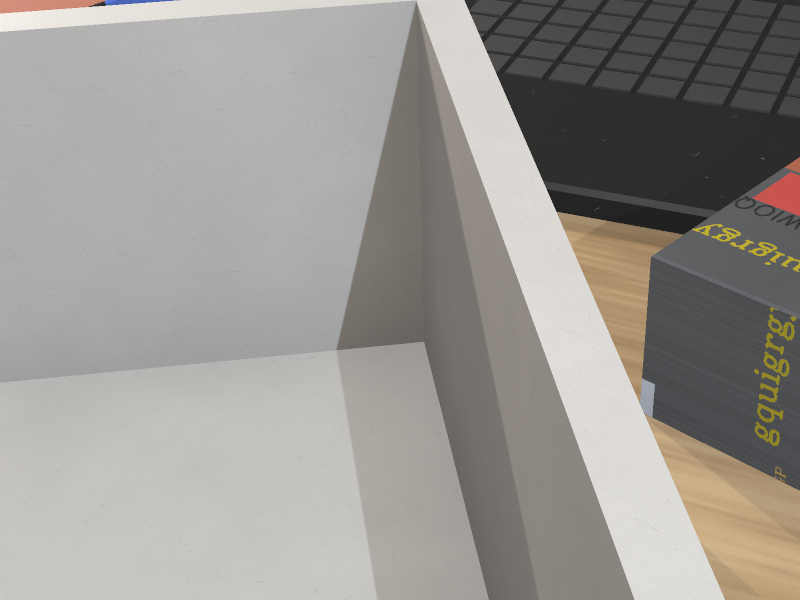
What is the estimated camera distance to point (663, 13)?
68.6cm

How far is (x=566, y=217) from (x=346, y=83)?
0.149 meters

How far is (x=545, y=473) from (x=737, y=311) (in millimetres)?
143

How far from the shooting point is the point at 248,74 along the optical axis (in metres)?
0.433

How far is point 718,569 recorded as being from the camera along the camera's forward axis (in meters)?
0.404

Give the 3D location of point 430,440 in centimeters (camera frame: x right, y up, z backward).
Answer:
(0.9, -4.2, -44.8)

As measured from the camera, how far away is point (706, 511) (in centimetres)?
42.3

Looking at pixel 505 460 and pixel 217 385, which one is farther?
pixel 217 385

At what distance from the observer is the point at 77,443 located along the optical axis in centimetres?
45.2

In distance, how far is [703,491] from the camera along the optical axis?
430 mm

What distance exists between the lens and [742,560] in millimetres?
406

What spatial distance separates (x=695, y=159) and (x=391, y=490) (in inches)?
8.29

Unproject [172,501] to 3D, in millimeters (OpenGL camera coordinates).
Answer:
(-64, -57, -428)

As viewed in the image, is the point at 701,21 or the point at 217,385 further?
the point at 701,21

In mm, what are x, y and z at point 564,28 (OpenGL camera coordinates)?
(73, 121, -675)

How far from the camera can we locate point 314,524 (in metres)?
0.419

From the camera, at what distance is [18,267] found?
45.7 centimetres

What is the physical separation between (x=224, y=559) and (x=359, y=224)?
0.114 metres

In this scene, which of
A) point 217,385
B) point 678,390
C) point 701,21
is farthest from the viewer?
point 701,21

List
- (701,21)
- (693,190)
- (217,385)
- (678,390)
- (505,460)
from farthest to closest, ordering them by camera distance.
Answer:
(701,21), (693,190), (217,385), (678,390), (505,460)

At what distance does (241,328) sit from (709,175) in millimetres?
191

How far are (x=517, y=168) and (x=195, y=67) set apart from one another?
12.7cm

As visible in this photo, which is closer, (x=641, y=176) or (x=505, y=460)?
(x=505, y=460)
